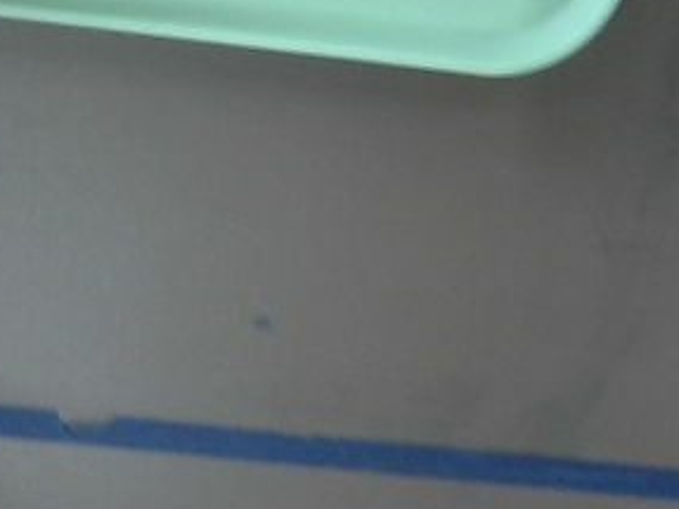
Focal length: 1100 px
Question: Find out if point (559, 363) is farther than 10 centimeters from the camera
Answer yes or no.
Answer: Yes.

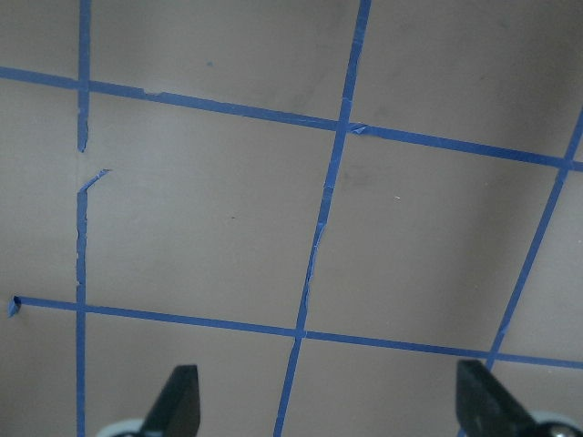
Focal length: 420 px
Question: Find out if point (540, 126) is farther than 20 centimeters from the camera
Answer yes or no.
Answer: Yes.

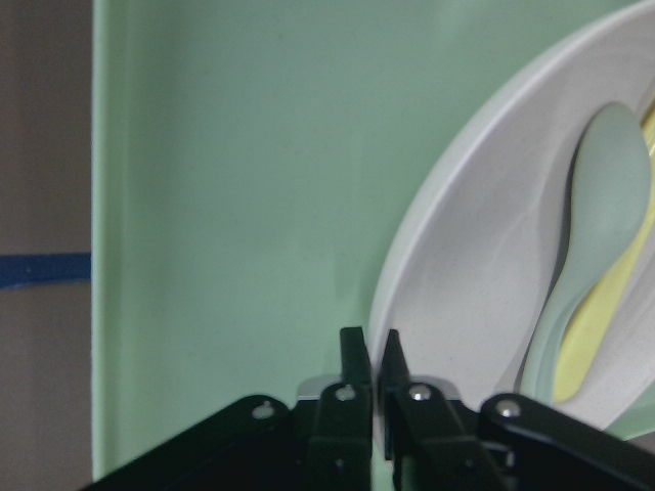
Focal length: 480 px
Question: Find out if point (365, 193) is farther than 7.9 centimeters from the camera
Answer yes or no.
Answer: Yes.

